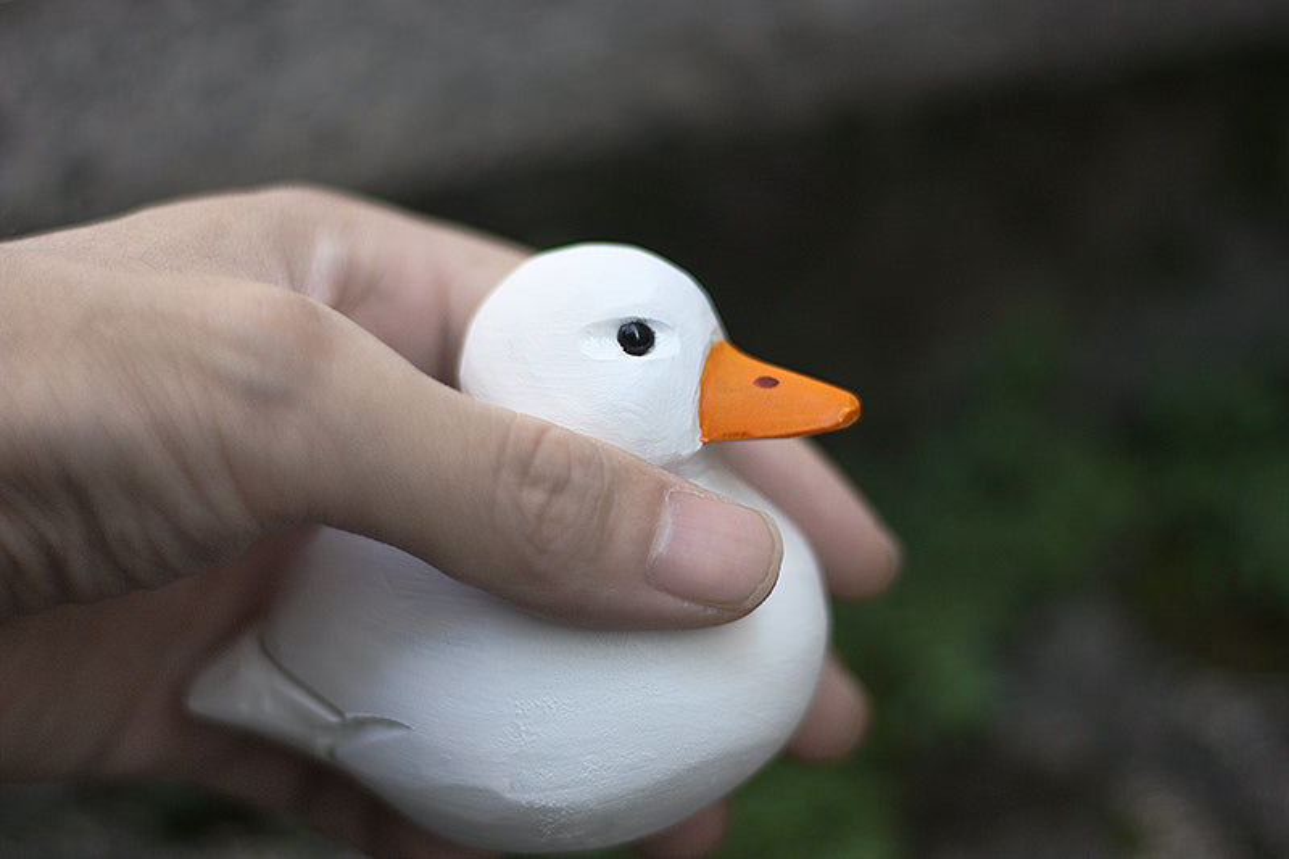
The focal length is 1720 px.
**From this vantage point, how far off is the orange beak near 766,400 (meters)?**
roughly 0.225 m

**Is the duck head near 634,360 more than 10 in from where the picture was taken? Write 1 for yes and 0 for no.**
0

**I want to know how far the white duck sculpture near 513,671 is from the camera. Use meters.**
roughly 0.216 m

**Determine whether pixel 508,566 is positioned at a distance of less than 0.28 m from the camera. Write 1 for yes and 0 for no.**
1

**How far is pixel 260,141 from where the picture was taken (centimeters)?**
roughly 31.0 cm

